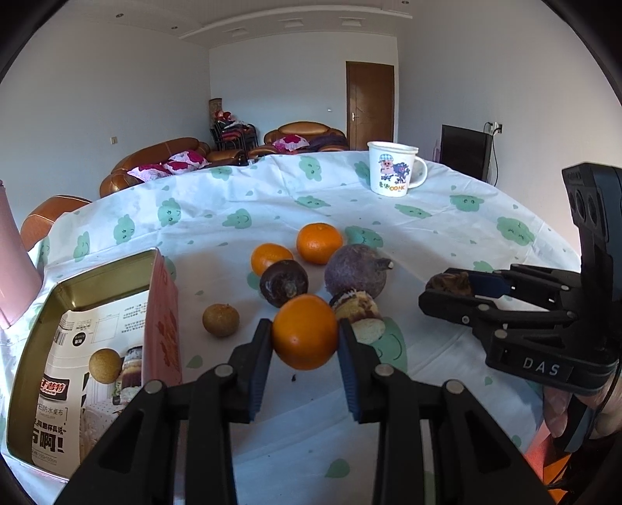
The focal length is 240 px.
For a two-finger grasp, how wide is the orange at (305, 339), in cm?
Probably around 3.1 centimetres.
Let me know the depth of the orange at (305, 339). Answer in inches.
4.1 inches from the camera.
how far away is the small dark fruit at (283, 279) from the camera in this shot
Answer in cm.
Close to 18.3 centimetres.
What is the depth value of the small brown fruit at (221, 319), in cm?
It's 15.9 centimetres away.
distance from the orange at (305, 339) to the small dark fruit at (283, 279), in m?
About 0.084 metres, straight-line.
